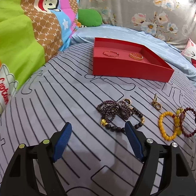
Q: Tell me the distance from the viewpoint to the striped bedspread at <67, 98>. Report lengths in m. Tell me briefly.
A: The distance between the lens and the striped bedspread at <67, 98> is 0.168 meters.
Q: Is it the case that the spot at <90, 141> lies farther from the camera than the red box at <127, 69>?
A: No
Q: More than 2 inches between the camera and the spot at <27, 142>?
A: Yes
